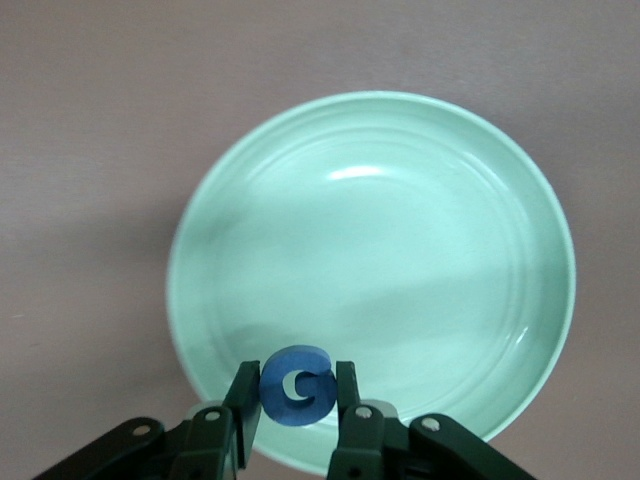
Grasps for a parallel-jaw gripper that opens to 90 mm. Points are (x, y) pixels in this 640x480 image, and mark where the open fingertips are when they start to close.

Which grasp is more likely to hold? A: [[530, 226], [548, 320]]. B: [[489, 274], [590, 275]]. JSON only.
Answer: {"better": "B", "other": "too_narrow"}

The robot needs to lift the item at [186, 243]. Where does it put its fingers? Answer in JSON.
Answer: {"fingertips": [[477, 209], [552, 171]]}

